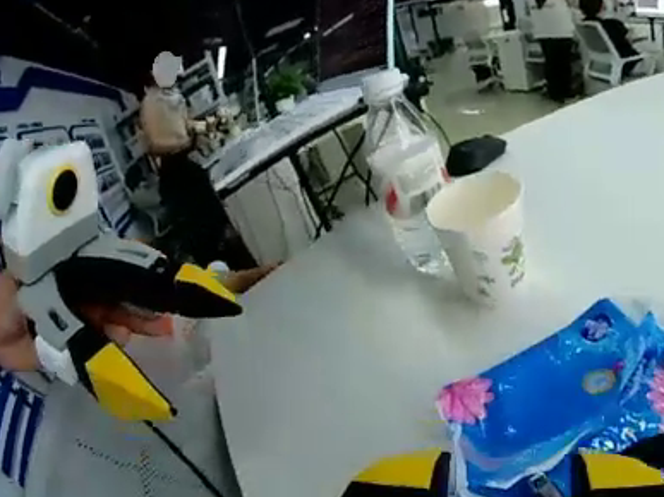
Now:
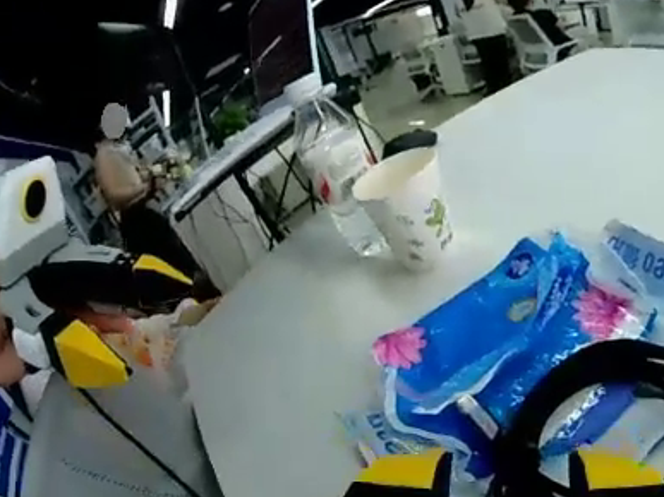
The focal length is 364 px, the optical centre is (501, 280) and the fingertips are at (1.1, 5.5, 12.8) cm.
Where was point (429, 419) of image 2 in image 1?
[499, 491]
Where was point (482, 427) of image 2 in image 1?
out of view
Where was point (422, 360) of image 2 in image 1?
[487, 416]
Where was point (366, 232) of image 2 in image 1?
[428, 248]
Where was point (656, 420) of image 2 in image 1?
out of view
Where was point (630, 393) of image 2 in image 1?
out of view
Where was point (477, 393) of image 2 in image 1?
[549, 470]
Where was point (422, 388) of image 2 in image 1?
[490, 452]
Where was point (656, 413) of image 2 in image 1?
out of view
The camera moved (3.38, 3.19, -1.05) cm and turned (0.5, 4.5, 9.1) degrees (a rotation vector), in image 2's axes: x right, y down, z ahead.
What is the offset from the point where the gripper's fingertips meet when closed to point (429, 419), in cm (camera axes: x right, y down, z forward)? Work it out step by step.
Match in image 1: (499, 491)
Lens distortion: too large to triangulate
Depth: about 15.3 cm
Right of the camera: about -3.2 cm
Down from the camera: about 6.2 cm
From the fingertips = (right, down, depth) - fingertips = (-3.2, 6.2, 15.3) - (1.1, 5.5, 12.8) = (-4.3, 0.7, 2.5) cm
Would the fingertips close on that exact spot? no
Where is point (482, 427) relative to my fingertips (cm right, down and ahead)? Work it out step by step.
Match in image 1: out of view, so can't triangulate
Depth: about 14.9 cm
Right of the camera: about -0.8 cm
Down from the camera: about 6.4 cm
From the fingertips = (right, down, depth) - fingertips = (-0.8, 6.4, 14.9) - (1.1, 5.5, 12.8) = (-1.9, 0.9, 2.1) cm
Would the fingertips close on that exact spot? no
